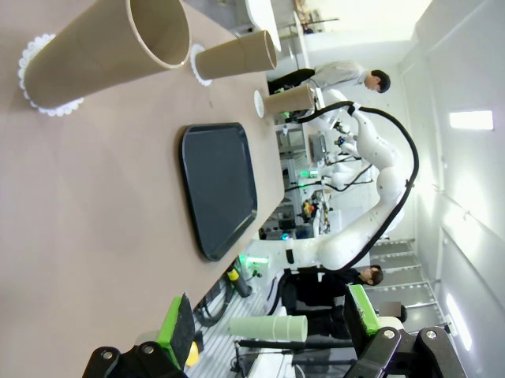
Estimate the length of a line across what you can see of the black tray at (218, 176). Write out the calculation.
Actual span ≈ 26.2 cm
Opposite edges: (209, 124), (231, 245)
Span in the image = √((231 − 209)² + (245 − 124)²) = 123 px
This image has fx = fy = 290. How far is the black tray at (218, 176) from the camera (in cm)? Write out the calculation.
Depth = focal length × actual span ÷ span in the image = 290 × 26.2 ÷ 123 = 61.8 cm
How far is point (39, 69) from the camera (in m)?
0.192
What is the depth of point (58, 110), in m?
0.252
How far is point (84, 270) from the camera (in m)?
0.271
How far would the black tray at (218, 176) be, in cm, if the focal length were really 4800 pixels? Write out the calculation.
Depth = focal length × actual span ÷ span in the image = 4800 × 26.2 ÷ 123 = 1022.4 cm
